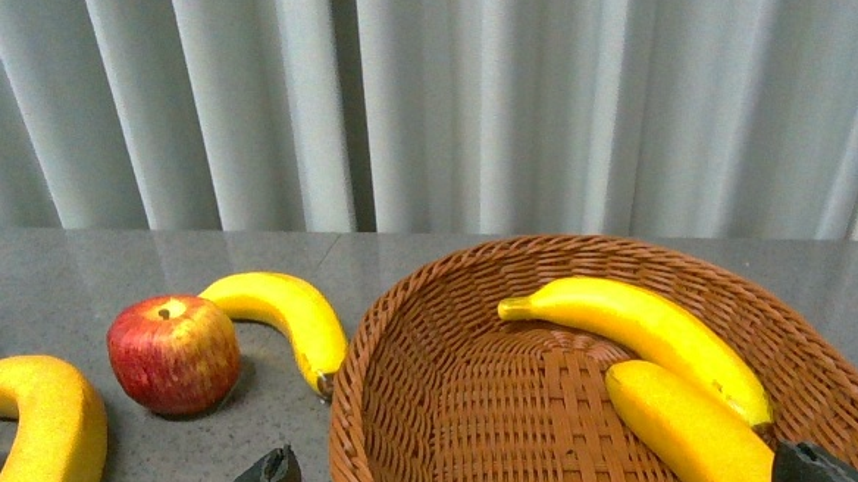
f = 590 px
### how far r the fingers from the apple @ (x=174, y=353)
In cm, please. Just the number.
29.3

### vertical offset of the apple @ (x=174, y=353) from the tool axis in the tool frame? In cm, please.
down 11.0

